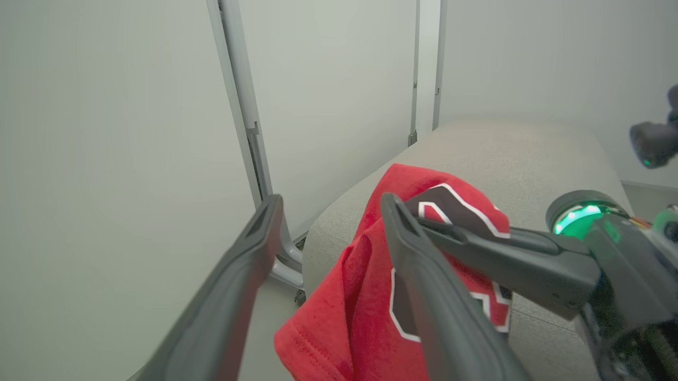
depth at the spot at (x=261, y=181) - 74.2cm.
front-most of the spot at (x=440, y=20), the spot at (x=542, y=124) - The spot at (x=542, y=124).
the spot at (x=132, y=185) camera distance - 47.8cm.
spatial distance the spot at (x=546, y=97) to the spot at (x=261, y=181) - 122.3cm.
depth reading for the spot at (x=546, y=97) - 109.1cm.
Euclidean the spot at (x=305, y=326)–the spot at (x=132, y=185) - 50.6cm.
the spot at (x=305, y=326) z-depth - 14.5cm.
viewer distance to the spot at (x=340, y=290) - 14.8cm.
